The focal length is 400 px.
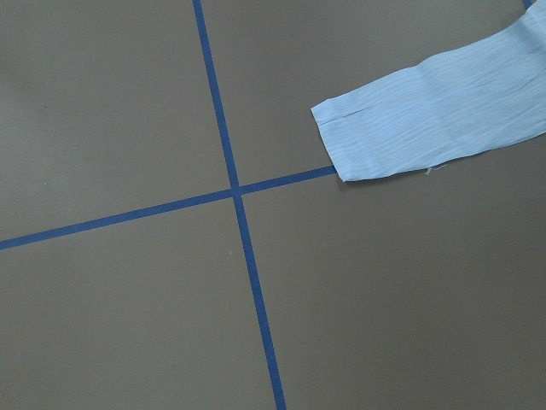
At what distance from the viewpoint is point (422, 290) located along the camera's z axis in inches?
16.73

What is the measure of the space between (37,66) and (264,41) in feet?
0.954

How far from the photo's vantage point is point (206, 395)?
41.4 centimetres

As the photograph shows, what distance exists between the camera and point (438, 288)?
42.5 centimetres

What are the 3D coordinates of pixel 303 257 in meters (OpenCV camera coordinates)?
(0.033, 0.055, 0.439)

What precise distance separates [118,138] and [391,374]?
0.407 m

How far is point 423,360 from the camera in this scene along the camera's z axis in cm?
41.1

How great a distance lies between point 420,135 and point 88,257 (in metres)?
0.405

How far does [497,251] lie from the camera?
1.409ft

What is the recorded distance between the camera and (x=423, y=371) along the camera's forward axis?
0.408 meters

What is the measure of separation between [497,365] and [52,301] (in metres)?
0.482

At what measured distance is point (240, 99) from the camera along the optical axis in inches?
18.98

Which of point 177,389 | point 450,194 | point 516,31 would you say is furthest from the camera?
point 516,31

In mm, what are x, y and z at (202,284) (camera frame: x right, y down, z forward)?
(-78, 85, 438)

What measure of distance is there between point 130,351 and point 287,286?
0.602 feet

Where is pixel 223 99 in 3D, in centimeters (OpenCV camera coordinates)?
(-6.0, -13.1, 48.3)

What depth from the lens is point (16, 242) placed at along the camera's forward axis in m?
0.459

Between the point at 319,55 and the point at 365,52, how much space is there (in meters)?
0.056

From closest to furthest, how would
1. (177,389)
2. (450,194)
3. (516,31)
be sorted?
1. (177,389)
2. (450,194)
3. (516,31)

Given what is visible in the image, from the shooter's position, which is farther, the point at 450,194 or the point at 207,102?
the point at 207,102

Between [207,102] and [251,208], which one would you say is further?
[207,102]

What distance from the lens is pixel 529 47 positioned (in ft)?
1.560
